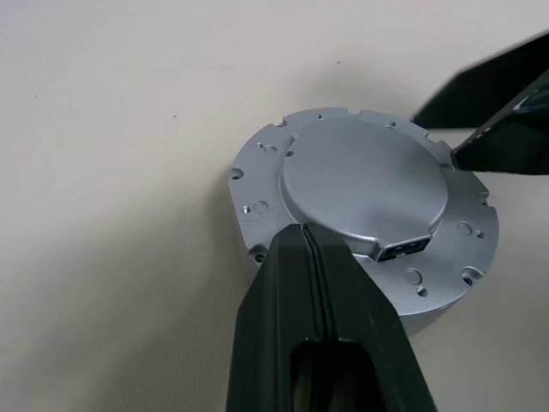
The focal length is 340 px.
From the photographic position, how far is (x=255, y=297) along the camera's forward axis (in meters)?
0.064

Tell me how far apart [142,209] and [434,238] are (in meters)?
0.110

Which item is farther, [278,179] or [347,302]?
[278,179]

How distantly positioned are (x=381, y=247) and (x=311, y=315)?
0.156 ft

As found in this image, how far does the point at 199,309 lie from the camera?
4.61 inches

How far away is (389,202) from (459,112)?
0.072 m

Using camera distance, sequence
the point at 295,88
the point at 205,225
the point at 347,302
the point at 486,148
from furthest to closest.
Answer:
the point at 295,88
the point at 205,225
the point at 486,148
the point at 347,302

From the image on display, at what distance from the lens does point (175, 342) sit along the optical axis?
110 mm

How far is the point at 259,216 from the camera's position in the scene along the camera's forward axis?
11.0 centimetres

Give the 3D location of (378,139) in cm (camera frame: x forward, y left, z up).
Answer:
(12.7, -4.1, 2.9)

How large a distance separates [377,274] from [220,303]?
0.179 feet

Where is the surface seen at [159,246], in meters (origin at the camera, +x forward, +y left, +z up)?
(0.130, 0.043, -0.012)

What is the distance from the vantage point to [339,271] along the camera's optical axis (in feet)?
0.223

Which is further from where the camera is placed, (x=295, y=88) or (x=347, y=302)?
(x=295, y=88)

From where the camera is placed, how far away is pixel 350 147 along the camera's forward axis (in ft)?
0.406

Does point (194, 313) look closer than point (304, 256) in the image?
No

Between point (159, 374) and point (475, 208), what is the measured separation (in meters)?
0.117

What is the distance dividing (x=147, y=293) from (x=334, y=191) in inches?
2.90

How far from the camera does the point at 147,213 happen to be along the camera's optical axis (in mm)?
138

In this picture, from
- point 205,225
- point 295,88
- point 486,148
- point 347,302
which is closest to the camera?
point 347,302

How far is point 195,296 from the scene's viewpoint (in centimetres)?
12.0

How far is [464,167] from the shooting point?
11.1 cm

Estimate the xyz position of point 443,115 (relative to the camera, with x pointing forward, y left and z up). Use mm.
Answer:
(148, -76, 44)
